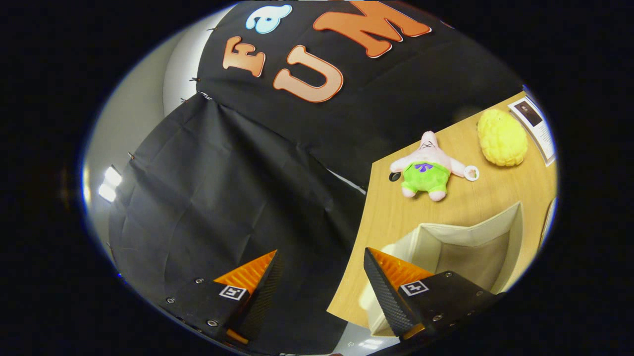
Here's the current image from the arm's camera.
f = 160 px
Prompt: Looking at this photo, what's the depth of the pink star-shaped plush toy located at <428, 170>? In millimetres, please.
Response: 339 millimetres

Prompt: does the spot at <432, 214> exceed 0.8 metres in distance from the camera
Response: nope

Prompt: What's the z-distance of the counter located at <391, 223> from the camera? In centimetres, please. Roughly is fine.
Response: 48 centimetres

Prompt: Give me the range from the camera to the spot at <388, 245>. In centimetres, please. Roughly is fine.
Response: 43 centimetres

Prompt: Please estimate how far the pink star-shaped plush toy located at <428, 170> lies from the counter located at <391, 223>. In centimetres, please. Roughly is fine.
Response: 24 centimetres

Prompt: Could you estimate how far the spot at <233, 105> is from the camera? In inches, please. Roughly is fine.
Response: 32 inches

